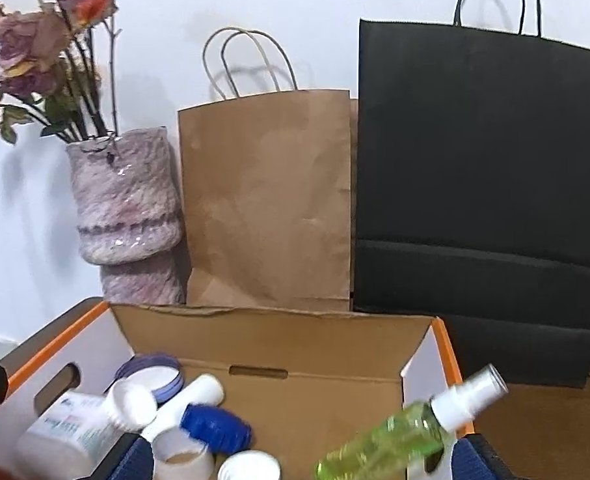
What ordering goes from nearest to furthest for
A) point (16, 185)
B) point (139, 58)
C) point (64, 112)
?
1. point (64, 112)
2. point (139, 58)
3. point (16, 185)

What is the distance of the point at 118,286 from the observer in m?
0.44

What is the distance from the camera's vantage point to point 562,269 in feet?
0.97

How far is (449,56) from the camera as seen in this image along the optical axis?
0.29 meters

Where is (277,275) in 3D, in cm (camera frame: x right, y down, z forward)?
(-1.8, 3.6, 41.5)

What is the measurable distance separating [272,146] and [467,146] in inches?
7.44

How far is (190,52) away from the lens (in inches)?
17.78

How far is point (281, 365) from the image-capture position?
357 mm

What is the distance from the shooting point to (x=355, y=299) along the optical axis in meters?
0.36

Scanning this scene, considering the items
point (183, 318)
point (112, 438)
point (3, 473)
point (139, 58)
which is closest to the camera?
point (3, 473)

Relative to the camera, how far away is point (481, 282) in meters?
0.32

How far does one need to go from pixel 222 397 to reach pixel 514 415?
0.839 ft

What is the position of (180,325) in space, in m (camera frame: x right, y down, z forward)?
(-0.111, 0.080, 0.367)

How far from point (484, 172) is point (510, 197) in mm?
30

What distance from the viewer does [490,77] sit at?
28.3cm

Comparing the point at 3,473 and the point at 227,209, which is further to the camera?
the point at 227,209

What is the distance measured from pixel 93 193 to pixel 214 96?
0.18 metres

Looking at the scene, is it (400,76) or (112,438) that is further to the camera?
(400,76)

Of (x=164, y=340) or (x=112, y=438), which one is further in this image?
(x=164, y=340)

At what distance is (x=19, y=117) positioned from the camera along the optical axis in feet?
1.24

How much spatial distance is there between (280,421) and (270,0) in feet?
1.46

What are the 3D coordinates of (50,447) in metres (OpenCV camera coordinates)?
(-0.171, 0.131, 0.209)

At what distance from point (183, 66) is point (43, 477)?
0.46m
